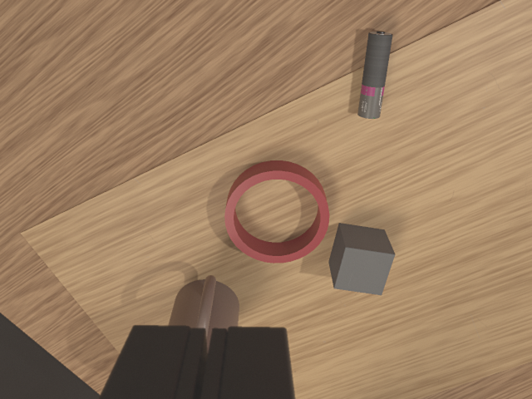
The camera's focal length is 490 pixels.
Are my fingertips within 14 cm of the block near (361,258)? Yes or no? no
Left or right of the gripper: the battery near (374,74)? right
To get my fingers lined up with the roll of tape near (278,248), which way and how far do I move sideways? 1.4 cm right
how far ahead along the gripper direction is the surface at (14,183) roughly 33.8 cm
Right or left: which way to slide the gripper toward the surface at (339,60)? right
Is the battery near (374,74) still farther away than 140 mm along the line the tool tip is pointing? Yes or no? yes
